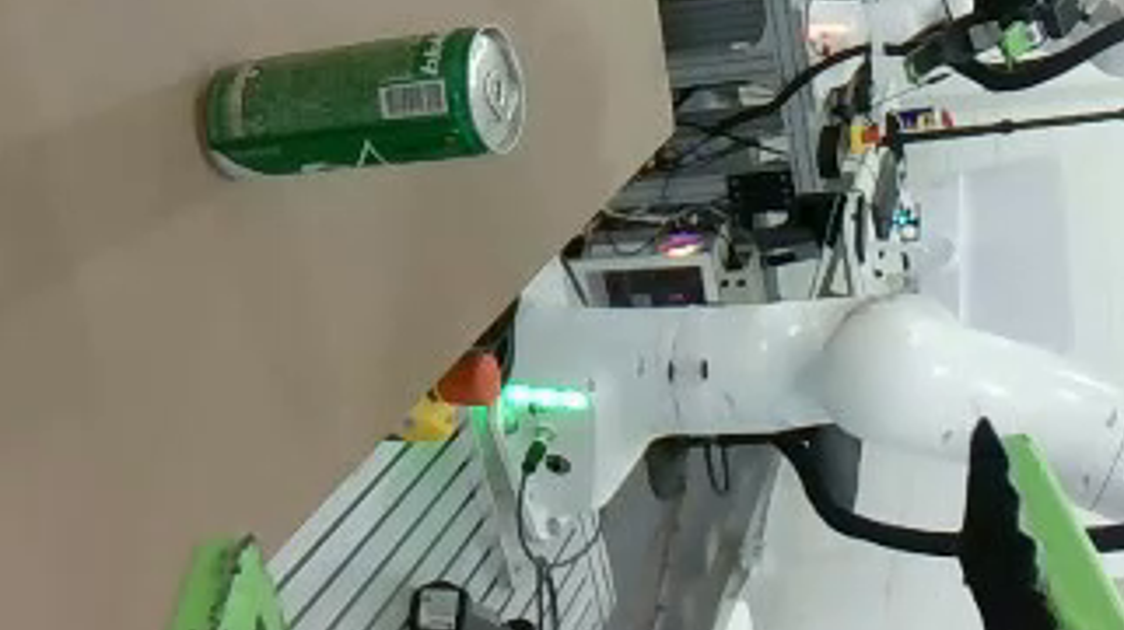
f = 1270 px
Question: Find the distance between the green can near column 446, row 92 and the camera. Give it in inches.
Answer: That's 19 inches.

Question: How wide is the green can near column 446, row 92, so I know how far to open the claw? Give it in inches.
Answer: Around 2 inches, I'd say.

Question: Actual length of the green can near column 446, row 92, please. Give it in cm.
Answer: 14 centimetres end to end.

